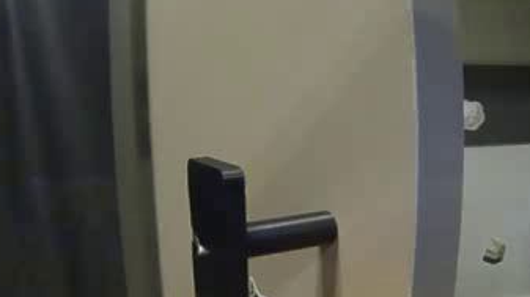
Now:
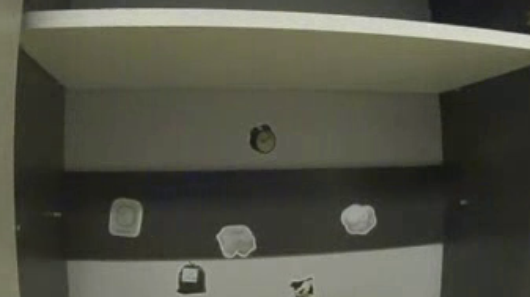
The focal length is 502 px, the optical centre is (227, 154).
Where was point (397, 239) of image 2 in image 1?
[503, 137]
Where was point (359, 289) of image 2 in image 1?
[470, 186]
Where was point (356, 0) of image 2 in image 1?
out of view
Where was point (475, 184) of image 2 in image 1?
out of view
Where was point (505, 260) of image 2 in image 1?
out of view
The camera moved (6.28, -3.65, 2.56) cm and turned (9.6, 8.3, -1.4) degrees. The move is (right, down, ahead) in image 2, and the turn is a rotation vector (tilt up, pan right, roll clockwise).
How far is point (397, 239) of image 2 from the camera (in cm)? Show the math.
Match in image 1: (503, 137)
Lens distortion: too large to triangulate
Depth by eye ~ 64.2 cm
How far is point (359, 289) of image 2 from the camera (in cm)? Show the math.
Match in image 1: (470, 186)
Lens distortion: too large to triangulate
Depth by eye ~ 63.6 cm
